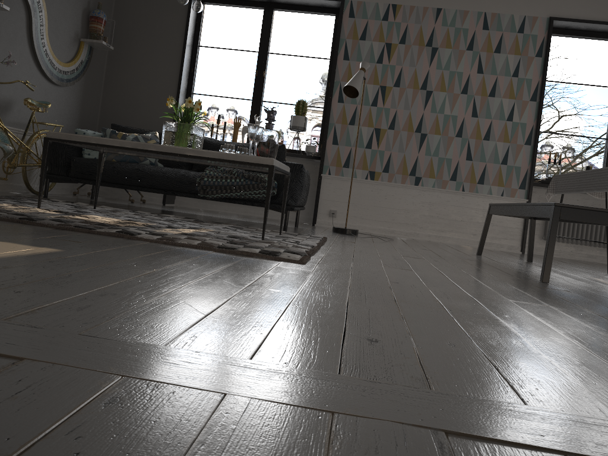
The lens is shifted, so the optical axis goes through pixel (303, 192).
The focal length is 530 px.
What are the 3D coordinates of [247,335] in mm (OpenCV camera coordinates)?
(-117, 296, 1083)

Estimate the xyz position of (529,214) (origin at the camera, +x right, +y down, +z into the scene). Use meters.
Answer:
(1.47, 0.14, 3.43)

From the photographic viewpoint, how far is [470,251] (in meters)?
4.94

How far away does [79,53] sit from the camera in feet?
18.7

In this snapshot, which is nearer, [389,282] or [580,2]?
[389,282]

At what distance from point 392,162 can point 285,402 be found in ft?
17.5

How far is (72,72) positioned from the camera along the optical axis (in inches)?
220

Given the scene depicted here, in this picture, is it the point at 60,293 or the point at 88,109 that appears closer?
the point at 60,293

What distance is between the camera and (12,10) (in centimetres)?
464

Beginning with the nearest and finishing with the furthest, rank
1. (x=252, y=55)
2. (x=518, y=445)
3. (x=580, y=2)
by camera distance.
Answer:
1. (x=518, y=445)
2. (x=580, y=2)
3. (x=252, y=55)

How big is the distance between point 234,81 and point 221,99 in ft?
5.25

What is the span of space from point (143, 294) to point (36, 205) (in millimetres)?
2558

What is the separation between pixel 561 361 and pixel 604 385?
15cm

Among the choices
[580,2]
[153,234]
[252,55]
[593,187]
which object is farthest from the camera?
[252,55]

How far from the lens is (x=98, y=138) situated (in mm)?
3223

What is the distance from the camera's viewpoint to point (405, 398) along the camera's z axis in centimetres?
84

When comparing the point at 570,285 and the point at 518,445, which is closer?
the point at 518,445

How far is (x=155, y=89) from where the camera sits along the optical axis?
6262mm

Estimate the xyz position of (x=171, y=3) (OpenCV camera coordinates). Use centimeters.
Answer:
(-158, -225, 627)

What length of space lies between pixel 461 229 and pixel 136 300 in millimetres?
5051

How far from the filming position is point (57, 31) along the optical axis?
531 centimetres

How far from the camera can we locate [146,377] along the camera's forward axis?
2.57 feet

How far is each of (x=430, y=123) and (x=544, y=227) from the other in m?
1.78
